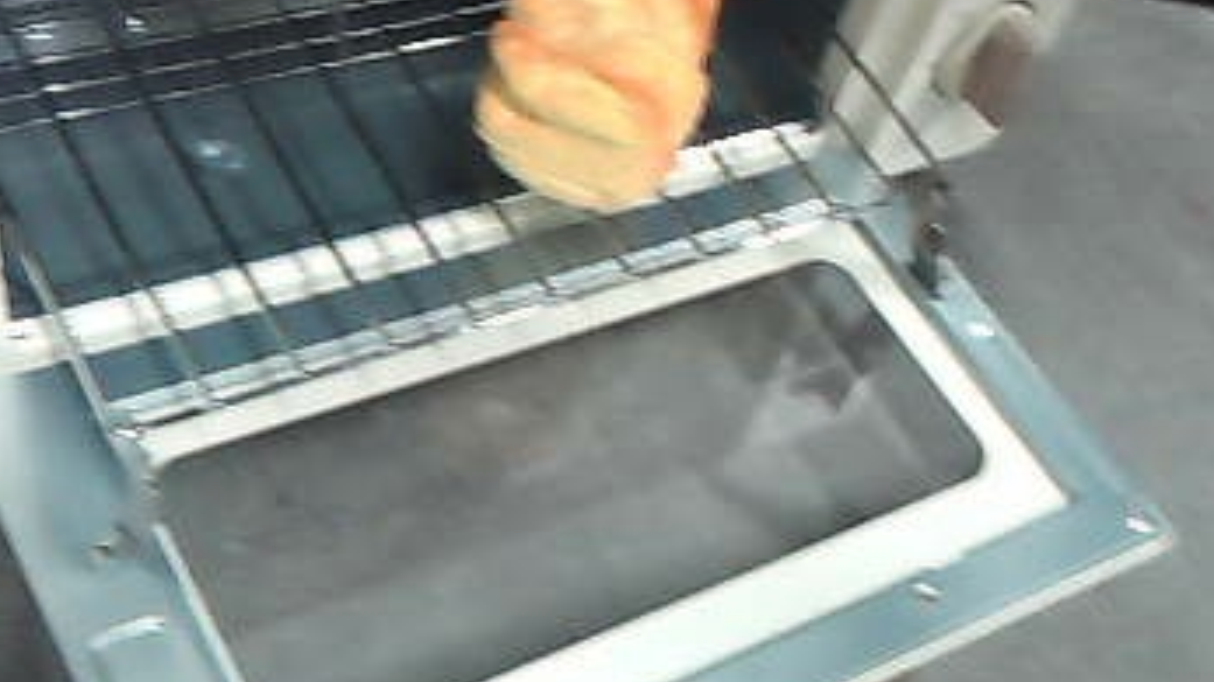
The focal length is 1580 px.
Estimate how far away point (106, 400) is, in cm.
39.9
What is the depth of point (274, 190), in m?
0.445
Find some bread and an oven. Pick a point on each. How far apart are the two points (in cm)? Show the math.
Bread: pixel (593, 92), depth ≈ 39.7 cm
Oven: pixel (446, 505), depth ≈ 45.5 cm
Difference across the image ≈ 11.2 cm
Depth difference = 45.5 - 39.7 = 5.8 cm
Straight-line distance = √(difference across the image² + depth difference²) = √(11.2² + 5.8²) = 12.6 cm
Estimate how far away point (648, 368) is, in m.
0.502
